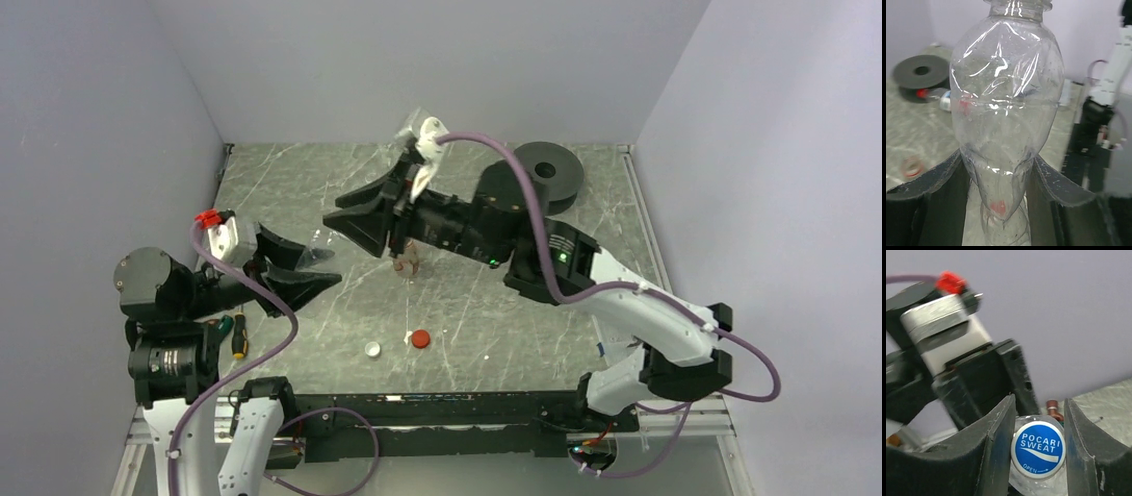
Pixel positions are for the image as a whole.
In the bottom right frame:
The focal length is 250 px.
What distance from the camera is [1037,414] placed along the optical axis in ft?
0.795

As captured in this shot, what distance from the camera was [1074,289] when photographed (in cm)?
60.9

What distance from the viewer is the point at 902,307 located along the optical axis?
0.825 ft

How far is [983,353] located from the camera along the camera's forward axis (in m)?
0.231

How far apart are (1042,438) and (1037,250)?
0.520 metres

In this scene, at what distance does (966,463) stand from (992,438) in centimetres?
2.5

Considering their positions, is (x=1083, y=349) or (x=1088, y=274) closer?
(x=1088, y=274)

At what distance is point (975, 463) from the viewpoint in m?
0.073

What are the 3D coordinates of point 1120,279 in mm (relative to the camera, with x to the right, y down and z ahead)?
(289, -243, 608)

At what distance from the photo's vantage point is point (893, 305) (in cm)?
26.4

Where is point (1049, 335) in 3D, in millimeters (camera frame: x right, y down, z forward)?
(112, -104, 678)

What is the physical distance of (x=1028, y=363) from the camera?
2.388 ft

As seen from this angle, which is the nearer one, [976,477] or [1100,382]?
[976,477]

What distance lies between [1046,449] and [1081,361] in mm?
660

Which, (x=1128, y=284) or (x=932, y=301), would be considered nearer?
(x=932, y=301)

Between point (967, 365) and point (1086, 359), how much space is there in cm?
59.1

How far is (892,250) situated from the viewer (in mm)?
522
